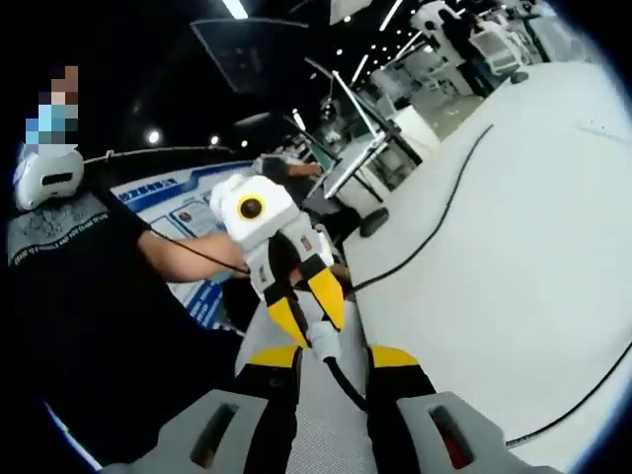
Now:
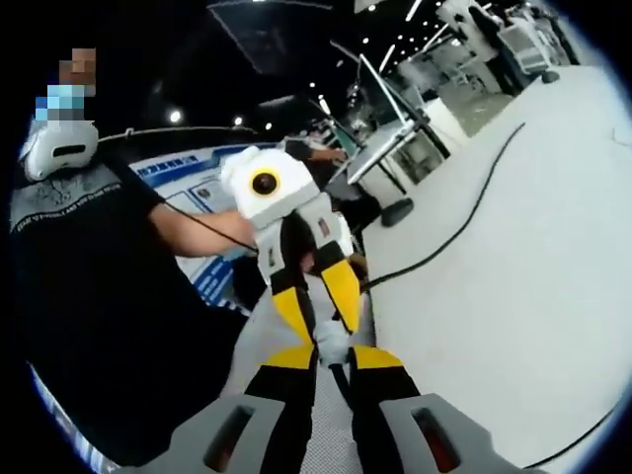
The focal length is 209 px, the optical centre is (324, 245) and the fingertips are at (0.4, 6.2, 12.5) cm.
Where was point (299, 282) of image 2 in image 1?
[289, 293]
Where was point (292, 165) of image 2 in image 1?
[275, 190]
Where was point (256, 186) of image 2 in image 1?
[243, 211]
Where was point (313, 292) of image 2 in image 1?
[303, 302]
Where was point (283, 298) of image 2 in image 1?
[277, 308]
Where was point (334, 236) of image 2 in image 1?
[315, 250]
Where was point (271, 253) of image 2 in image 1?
[261, 270]
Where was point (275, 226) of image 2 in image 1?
[262, 246]
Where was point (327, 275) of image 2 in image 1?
[312, 283]
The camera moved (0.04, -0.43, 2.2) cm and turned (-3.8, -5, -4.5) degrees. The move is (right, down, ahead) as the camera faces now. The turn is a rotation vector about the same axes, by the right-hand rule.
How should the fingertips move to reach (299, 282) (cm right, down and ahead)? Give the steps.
Same point in image 1: (289, 293)
Lens distortion: small
With the camera's turn undone = (289, 293) rotated by (3.8, 5, 4.5) degrees = (305, 276)
Parallax in x = 305 - 299 = 6 px, too small to triangulate
Estimated depth ~ 16.5 cm
Right of the camera = (x - centre x) * depth / focal length = (299 - 324) * 16.5 / 209 = -2.0 cm
Down from the camera = (y - centre y) * depth / focal length = (282 - 245) * 16.5 / 209 = 2.9 cm
From the fingertips = (right, down, depth) - fingertips = (-2.0, 2.9, 16.5) - (0.4, 6.2, 12.5) = (-2.4, -3.3, 4.0) cm
Between the fingers? no
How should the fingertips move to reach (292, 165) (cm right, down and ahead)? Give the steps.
Same point in image 1: (275, 190)
Lens distortion: small
With the camera's turn undone = (275, 190) rotated by (3.8, 5, 4.5) degrees = (298, 173)
Parallax in y = 173 - 165 = 8 px, too small to triangulate
Estimated depth ~ 17.6 cm
Right of the camera ~ -2.9 cm
Down from the camera ~ -7.2 cm
From the fingertips = (right, down, depth) - fingertips = (-2.9, -7.2, 17.6) - (0.4, 6.2, 12.5) = (-3.3, -13.4, 5.1) cm
Between the fingers? no
